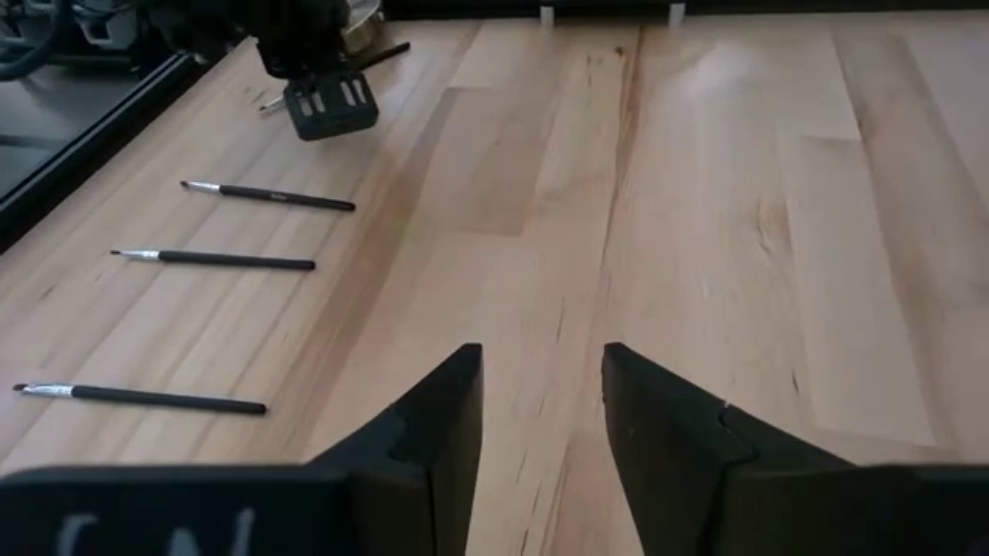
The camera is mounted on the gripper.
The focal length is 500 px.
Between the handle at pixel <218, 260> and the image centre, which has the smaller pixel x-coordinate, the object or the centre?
the object
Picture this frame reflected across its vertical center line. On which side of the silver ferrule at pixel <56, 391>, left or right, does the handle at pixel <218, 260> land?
left
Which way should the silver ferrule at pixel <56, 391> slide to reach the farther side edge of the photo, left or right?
right
